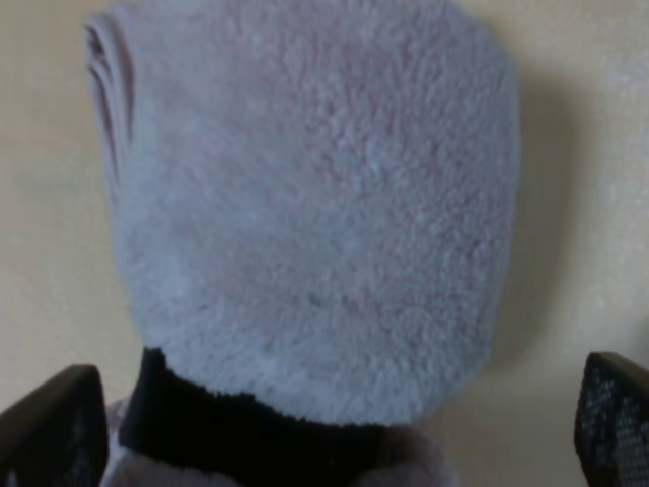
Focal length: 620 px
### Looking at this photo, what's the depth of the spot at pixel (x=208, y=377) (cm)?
11.4 cm.

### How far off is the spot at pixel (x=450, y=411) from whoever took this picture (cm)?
18.8 cm.

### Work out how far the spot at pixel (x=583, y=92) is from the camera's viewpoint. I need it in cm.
18.2 cm.

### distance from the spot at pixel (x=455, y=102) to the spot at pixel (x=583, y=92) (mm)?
97 mm.

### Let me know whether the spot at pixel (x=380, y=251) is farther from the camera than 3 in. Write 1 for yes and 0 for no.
1

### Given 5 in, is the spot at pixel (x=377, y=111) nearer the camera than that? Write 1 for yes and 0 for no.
1

